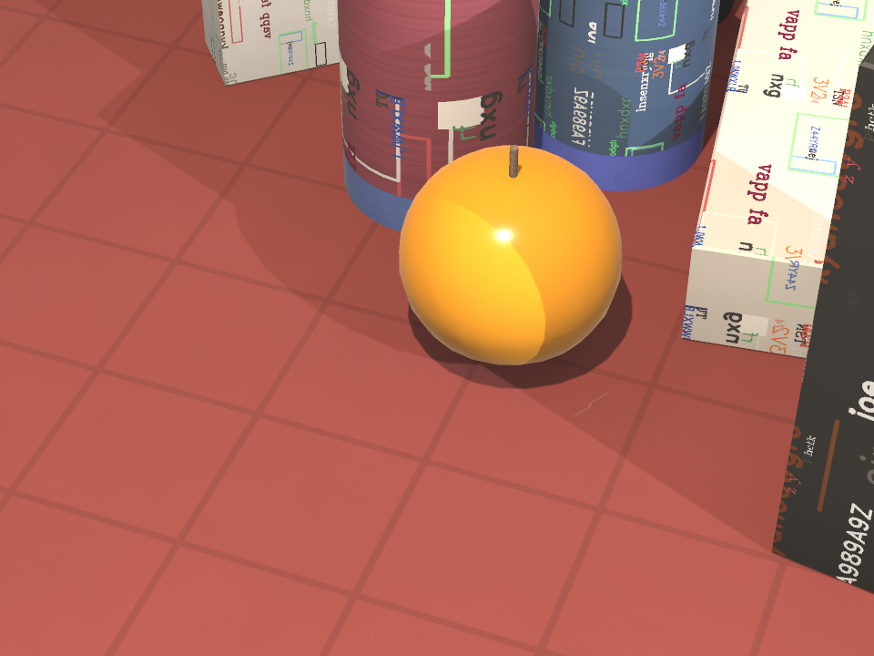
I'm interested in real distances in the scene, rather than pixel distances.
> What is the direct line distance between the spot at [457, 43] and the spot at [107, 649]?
20.7 centimetres
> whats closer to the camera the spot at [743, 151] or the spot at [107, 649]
The spot at [107, 649]
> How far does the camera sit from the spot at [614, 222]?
58.6 centimetres
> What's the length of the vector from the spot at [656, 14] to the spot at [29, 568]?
25.4 centimetres
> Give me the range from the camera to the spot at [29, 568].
54.8 centimetres
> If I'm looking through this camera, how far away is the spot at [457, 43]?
59.8 centimetres
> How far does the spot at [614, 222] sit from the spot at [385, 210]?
9.3 centimetres
